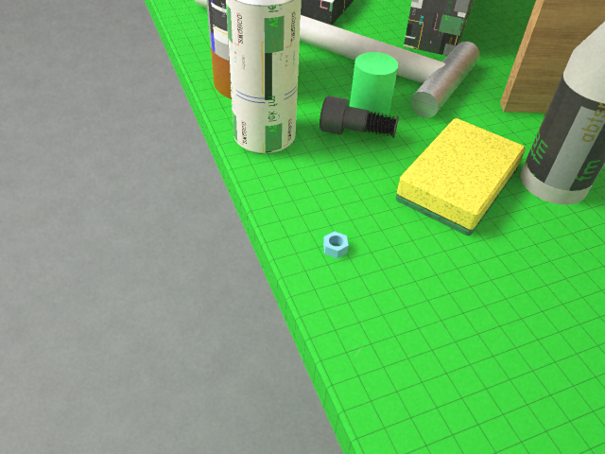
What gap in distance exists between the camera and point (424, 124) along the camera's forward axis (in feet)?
1.663

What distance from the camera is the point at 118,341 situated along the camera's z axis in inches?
45.94

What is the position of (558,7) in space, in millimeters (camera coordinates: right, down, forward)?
(205, -176, 448)

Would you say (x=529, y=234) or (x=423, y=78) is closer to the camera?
(x=529, y=234)

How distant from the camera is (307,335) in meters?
0.349

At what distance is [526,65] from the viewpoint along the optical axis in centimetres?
48.6

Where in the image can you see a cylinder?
[373, 82]

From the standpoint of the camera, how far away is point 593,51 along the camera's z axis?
0.367m

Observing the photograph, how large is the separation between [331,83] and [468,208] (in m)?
0.215

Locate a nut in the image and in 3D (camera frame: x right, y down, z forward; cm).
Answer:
(334, 249), at (2.2, 1.5, 38.7)

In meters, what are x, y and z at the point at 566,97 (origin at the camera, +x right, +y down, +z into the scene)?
(0.185, -0.090, 0.391)

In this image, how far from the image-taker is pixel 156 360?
1141 mm

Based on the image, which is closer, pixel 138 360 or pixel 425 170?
pixel 425 170

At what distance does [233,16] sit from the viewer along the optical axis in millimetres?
386

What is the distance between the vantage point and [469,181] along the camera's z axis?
41.8 centimetres

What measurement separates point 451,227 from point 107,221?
115.1cm

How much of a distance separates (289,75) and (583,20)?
24.8 cm

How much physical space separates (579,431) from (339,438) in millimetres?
135

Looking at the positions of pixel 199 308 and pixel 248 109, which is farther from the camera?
pixel 199 308
